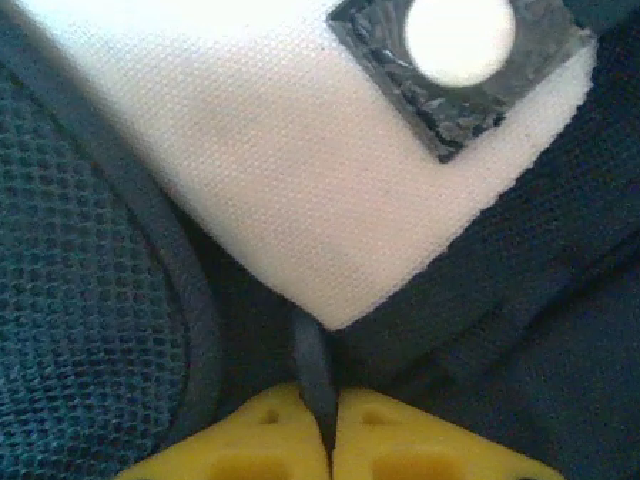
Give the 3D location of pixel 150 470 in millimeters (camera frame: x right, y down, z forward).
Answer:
(-20, 27, 67)

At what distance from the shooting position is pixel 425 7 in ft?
0.242

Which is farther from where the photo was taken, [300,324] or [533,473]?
[300,324]

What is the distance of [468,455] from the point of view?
6.9 cm

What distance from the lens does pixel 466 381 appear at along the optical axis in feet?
0.302

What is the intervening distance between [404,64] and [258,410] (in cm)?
5.4

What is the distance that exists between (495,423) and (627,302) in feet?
0.095

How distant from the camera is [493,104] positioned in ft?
0.256

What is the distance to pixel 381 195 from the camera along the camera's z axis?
0.084 m

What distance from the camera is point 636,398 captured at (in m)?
0.091

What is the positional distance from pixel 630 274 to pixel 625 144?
0.022 metres

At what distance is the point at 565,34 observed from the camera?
0.075 m

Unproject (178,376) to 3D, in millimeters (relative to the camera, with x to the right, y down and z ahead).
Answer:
(-22, 21, 88)

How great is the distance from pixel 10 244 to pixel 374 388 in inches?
2.35

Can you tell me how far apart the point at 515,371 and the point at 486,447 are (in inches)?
0.99

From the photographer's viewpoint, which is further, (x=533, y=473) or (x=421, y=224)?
(x=421, y=224)

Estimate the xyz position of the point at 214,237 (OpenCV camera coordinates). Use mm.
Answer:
(-17, -1, 88)

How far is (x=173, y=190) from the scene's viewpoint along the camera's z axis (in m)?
0.085

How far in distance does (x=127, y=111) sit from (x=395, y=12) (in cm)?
4.0

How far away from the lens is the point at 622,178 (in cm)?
8.3
